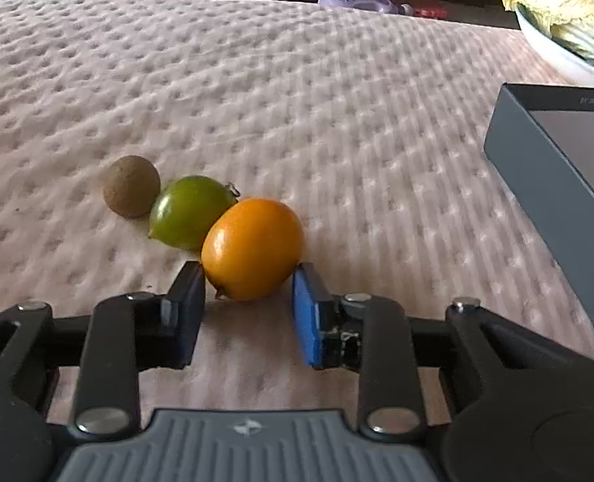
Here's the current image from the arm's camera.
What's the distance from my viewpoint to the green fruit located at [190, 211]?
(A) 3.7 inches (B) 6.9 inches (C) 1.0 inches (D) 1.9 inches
B
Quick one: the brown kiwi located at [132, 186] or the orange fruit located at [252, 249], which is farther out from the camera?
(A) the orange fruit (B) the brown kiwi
B
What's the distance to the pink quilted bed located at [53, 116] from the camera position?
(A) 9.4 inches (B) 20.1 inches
A
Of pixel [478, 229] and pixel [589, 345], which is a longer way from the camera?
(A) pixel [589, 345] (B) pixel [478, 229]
B
